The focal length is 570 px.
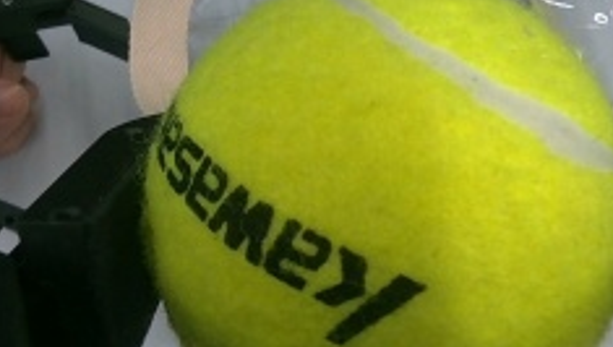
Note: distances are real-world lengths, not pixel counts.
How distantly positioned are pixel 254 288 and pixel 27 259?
0.098ft

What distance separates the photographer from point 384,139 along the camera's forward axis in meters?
0.06

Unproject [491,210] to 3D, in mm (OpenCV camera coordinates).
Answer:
(20, 4, 61)

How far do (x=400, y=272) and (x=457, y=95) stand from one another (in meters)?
0.02

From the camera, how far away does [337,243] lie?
6.2 centimetres

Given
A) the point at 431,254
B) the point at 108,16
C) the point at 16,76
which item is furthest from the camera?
the point at 16,76

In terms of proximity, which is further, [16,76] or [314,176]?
[16,76]

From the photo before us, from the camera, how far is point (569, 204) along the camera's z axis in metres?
0.06

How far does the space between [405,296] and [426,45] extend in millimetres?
29

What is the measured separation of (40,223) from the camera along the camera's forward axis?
0.07 meters

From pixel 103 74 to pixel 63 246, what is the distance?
31.8 centimetres

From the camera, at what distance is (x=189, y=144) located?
0.238ft

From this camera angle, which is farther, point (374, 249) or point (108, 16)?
point (108, 16)

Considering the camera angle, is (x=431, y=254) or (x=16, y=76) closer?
(x=431, y=254)

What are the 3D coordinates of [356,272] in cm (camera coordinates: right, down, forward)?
(0.6, 1.1, 6.2)

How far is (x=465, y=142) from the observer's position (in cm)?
6.2

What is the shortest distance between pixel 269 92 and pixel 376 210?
0.02m

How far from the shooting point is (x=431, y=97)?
63 mm

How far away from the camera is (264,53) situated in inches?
2.79

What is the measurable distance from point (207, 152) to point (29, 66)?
0.35m

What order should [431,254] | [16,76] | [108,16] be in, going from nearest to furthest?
1. [431,254]
2. [108,16]
3. [16,76]

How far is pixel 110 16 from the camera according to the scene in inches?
10.06

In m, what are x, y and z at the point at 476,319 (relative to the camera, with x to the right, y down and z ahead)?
(0.019, 0.016, 0.062)
